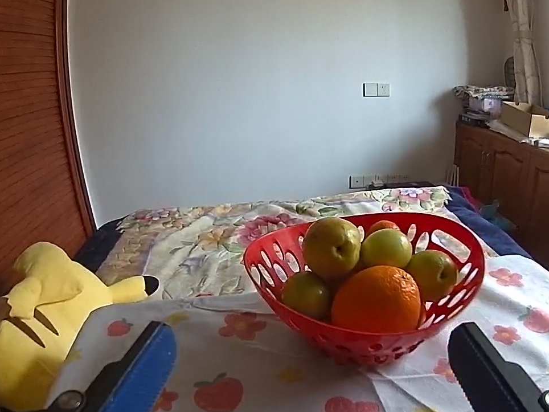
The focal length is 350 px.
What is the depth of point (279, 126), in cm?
204.5
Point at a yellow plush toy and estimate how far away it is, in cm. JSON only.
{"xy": [24, 347], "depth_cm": 38.5}
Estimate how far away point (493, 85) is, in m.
2.076
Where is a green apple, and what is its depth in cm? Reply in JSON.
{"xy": [334, 239], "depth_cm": 31.7}
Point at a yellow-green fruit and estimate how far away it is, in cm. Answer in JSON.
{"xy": [305, 293], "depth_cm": 32.9}
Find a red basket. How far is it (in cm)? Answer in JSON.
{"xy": [274, 257], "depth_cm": 39.1}
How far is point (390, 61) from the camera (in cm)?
195.3
